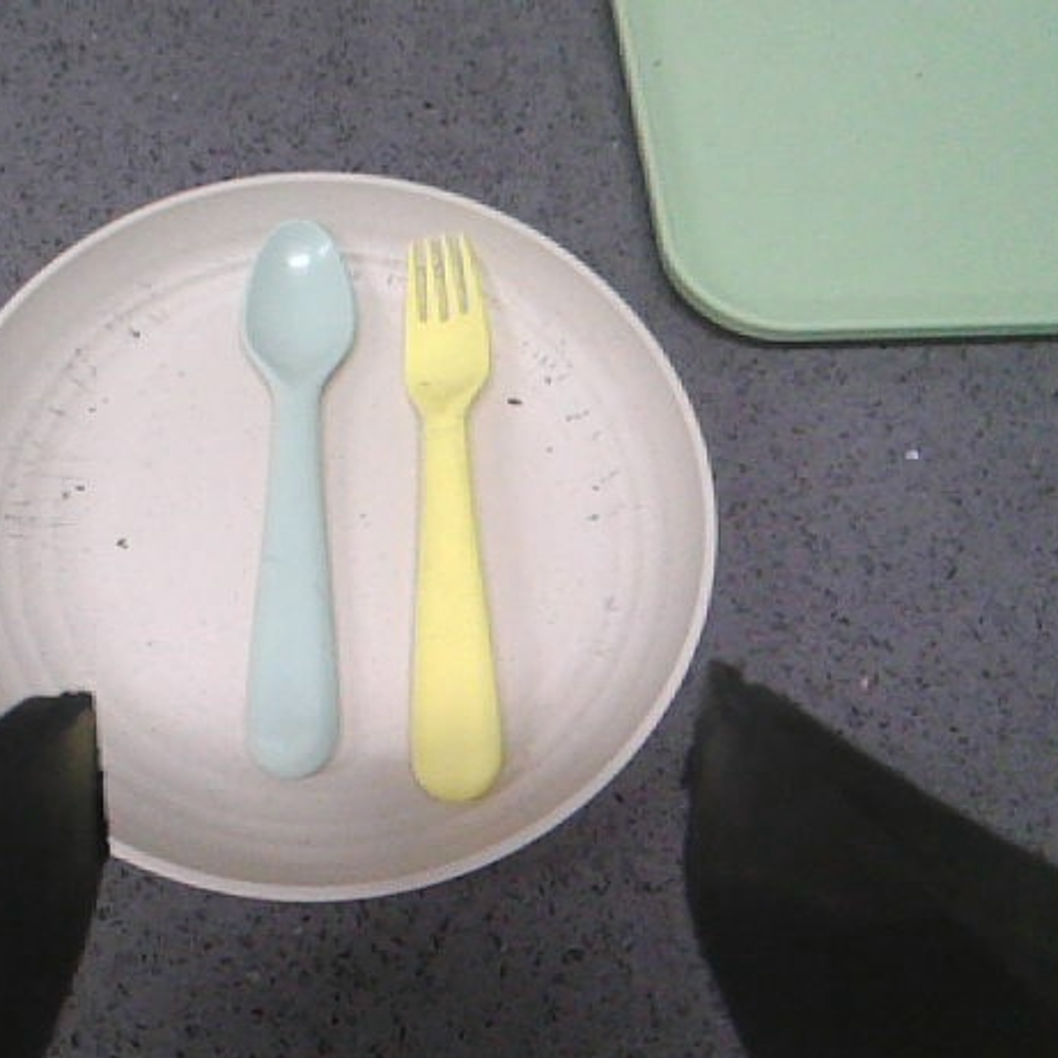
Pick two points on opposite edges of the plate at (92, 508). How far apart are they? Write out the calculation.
True size ≈ 19.5 cm
Edge pixels: (29, 284), (608, 782)
Size in pixels = sqrt((608 - 29)^2 + (782 - 284)^2) = 764 px
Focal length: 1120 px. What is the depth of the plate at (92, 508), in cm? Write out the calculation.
Depth = focal length * true size / size in pixels = 1120 * 19.5 / 764 = 28.6 cm
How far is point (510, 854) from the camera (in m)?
0.27
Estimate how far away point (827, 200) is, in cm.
36.0
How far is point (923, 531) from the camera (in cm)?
31.1
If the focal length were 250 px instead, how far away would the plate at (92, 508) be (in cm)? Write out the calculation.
Depth = focal length * true size / size in pixels = 250 * 19.5 / 764 = 6.4 cm
